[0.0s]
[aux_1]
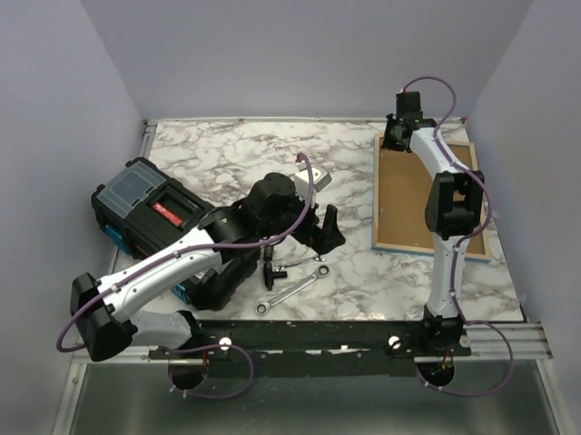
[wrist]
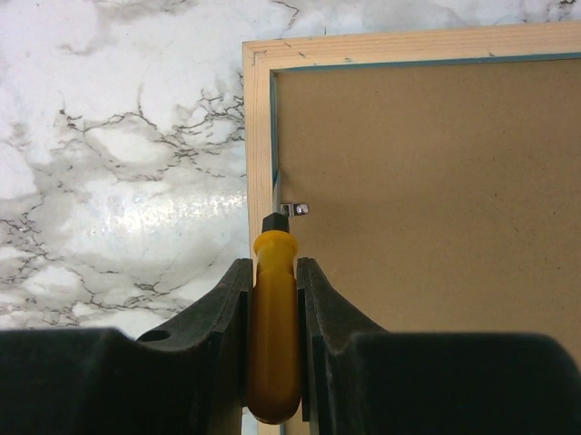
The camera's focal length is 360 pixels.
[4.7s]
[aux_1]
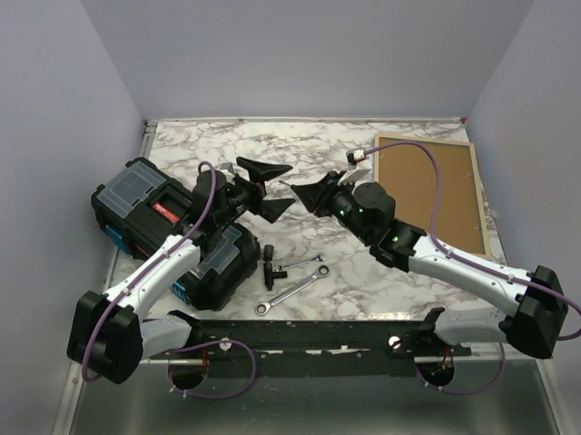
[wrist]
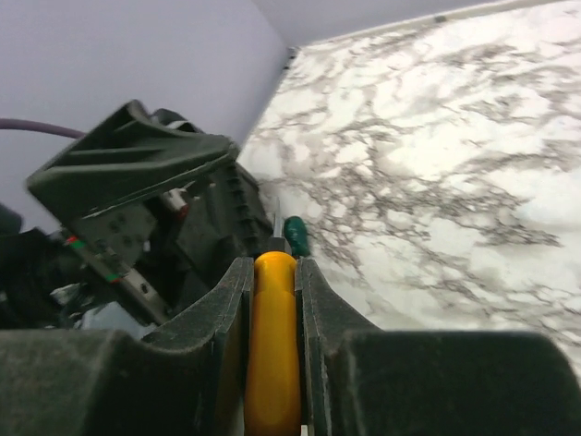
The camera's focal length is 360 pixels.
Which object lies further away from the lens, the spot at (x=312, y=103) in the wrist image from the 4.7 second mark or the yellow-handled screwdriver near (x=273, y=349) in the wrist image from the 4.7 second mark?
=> The spot at (x=312, y=103) in the wrist image from the 4.7 second mark.
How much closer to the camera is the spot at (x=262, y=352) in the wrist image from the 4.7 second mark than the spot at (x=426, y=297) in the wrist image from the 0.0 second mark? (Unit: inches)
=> 4.1 inches.
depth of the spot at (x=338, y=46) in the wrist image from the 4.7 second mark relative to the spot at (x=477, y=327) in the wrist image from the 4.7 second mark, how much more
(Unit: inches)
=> About 14.1 inches.
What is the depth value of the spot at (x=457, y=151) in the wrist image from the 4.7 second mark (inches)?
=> About 17.4 inches.
